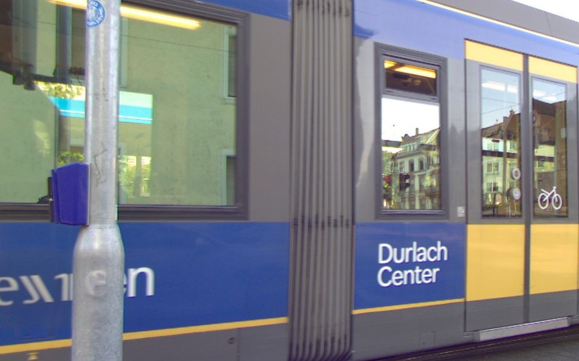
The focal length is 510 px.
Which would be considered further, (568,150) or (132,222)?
(568,150)

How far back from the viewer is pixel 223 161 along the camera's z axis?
318cm

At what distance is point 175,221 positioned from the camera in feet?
9.90

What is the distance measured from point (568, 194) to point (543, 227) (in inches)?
14.9

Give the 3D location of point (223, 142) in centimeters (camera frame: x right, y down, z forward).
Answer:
(-40, -22, 317)

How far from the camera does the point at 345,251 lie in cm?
354

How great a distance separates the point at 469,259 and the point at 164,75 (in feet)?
9.03

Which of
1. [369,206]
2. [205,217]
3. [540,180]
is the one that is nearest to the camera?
[205,217]

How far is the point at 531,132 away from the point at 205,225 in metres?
3.30

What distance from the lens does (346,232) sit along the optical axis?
3540 millimetres

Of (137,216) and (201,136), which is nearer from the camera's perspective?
(137,216)

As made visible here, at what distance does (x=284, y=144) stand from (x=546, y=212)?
2727 millimetres

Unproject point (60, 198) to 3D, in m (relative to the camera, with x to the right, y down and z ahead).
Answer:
(-0.73, 0.06, 1.68)

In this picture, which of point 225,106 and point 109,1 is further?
point 225,106

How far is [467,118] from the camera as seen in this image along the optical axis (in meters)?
7.25

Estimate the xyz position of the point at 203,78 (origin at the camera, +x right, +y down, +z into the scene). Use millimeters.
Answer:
(-518, -590, 3146)

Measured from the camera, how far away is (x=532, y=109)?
4.66 m

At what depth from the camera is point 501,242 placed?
4.30 m

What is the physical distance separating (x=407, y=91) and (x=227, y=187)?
1626 mm

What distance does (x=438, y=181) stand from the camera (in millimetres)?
3975

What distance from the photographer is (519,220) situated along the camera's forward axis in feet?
14.7

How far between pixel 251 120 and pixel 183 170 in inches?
22.6

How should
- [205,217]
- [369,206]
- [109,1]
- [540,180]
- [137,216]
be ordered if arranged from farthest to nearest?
[540,180] → [369,206] → [205,217] → [137,216] → [109,1]
